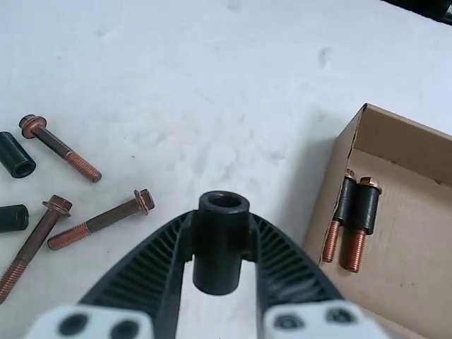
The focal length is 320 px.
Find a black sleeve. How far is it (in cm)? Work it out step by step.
Location: (219, 247)
Endpoints: (222, 191), (222, 294)
Apparent span = 294 − 191 = 103 px
True span ≈ 4.2 cm
Depth = focal length × true span ÷ apparent span = 320 × 4.2 ÷ 103 = 13.0 cm
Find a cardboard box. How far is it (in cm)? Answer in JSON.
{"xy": [402, 137], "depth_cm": 26.9}
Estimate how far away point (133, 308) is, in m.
0.081
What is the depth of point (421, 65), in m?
0.346
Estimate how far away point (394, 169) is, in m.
0.294
